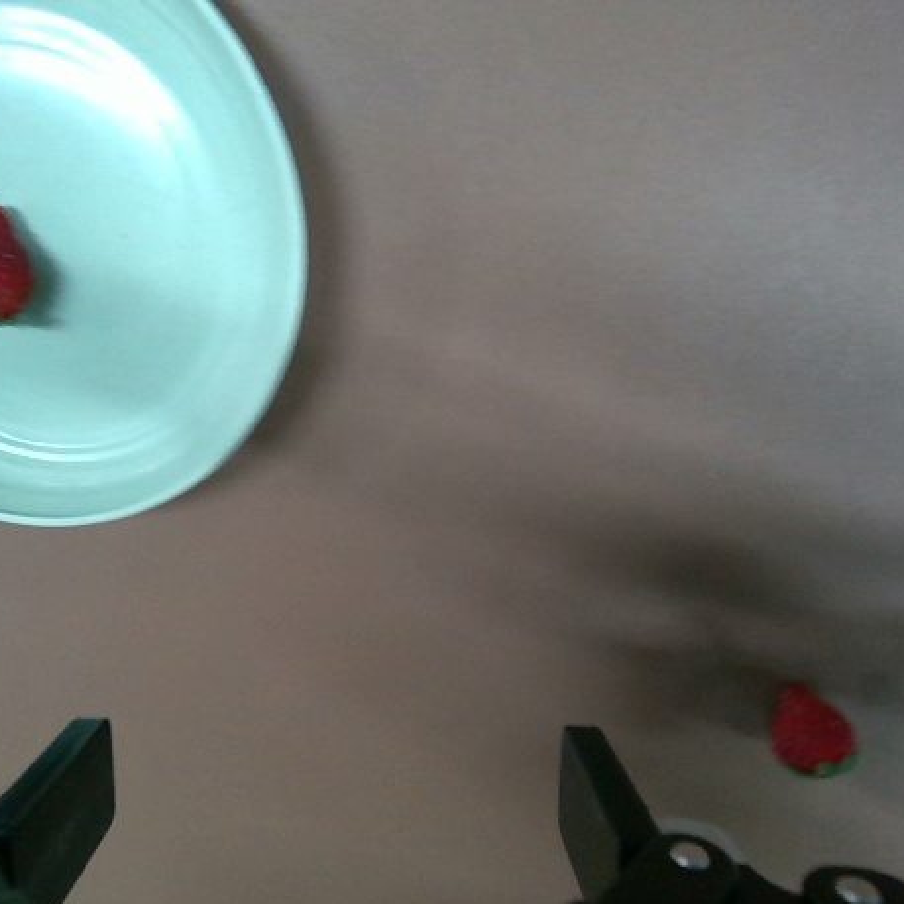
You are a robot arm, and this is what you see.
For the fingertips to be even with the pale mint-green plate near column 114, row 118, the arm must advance 0.09 m.
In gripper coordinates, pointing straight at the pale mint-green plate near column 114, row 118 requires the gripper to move up.
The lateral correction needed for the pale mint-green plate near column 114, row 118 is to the left.
